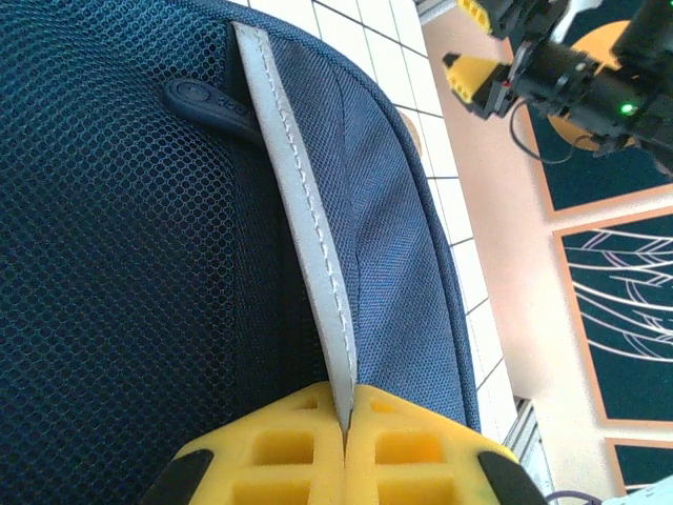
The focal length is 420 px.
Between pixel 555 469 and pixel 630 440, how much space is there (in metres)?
0.139

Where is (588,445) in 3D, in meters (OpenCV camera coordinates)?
(0.431, 0.323, 0.698)

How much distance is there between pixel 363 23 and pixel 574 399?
2.222 ft

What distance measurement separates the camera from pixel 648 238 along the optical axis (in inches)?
23.98

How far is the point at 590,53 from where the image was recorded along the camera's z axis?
613mm

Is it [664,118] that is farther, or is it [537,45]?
[537,45]

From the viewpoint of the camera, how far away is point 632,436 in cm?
65.9

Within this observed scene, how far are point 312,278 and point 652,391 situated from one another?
2.527 ft

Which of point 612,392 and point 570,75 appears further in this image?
point 612,392

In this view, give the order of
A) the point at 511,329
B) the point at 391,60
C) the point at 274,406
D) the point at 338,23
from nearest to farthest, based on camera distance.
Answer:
the point at 274,406
the point at 338,23
the point at 391,60
the point at 511,329

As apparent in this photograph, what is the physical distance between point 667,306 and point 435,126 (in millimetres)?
434

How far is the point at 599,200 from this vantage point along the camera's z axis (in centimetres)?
63.7

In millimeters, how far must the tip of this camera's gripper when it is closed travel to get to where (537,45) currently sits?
413

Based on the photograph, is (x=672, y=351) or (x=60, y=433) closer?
(x=60, y=433)

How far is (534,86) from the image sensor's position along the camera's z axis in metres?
0.396

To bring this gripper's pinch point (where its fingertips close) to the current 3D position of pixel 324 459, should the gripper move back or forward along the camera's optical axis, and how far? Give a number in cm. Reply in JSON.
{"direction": "back", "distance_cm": 3.2}

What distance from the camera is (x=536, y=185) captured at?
685 mm

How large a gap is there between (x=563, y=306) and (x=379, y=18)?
21.04 inches

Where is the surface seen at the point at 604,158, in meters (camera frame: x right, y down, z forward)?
(0.409, -0.147, 0.625)

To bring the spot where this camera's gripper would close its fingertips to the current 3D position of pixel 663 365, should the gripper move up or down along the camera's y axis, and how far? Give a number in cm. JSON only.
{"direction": "down", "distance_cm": 13.3}

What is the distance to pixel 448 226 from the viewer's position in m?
0.606

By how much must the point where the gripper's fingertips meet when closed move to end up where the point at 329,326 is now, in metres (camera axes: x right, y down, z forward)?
(-0.002, -0.021, -0.017)

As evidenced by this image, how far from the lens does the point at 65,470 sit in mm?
81

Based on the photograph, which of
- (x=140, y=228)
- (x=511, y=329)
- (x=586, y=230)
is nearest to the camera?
(x=140, y=228)

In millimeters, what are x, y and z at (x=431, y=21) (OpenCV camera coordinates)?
(175, -419, 742)

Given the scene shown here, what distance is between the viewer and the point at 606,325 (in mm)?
657

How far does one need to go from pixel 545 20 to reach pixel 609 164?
34.6 cm
